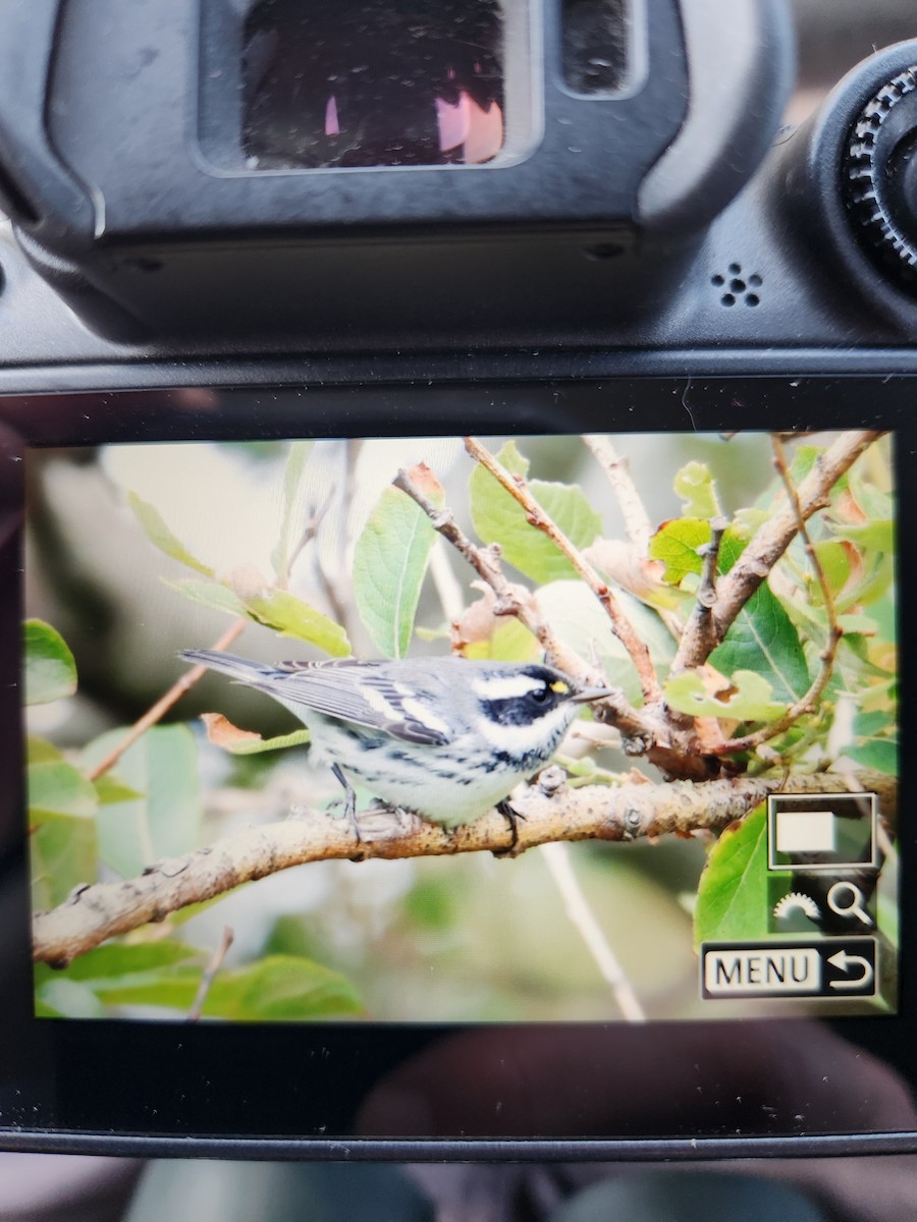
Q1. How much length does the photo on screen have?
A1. 2.5 in

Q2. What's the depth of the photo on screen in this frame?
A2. 3.5 in

